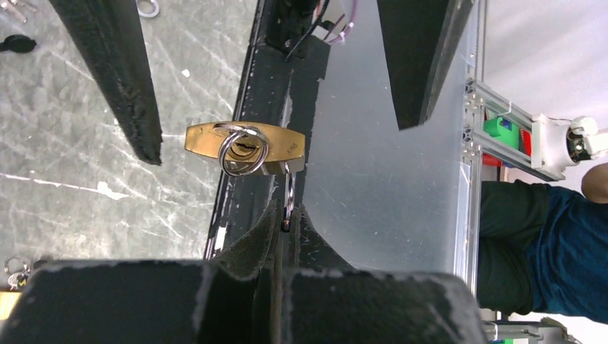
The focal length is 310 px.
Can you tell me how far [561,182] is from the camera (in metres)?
0.88

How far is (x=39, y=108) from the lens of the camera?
1.076 feet

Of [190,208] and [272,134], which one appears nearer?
[272,134]

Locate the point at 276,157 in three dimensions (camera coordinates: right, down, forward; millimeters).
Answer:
(-8, -5, 95)

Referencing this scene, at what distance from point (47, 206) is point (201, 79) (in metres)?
0.23

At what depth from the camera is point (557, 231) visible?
79.5cm

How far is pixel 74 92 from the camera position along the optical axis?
34.4cm

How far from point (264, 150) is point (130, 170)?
33.3 cm

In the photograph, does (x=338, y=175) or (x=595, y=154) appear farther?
(x=595, y=154)

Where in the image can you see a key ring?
[242, 152]

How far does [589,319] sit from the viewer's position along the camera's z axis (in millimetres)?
859

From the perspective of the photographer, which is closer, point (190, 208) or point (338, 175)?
point (190, 208)

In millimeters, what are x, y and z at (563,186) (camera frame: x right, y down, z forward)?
(753, 37, 886)

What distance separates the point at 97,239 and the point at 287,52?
35.9 cm

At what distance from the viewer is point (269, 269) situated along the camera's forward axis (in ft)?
0.23

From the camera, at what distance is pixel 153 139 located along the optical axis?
8.4 cm

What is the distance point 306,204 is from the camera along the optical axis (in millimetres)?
478

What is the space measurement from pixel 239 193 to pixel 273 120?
4.78 inches
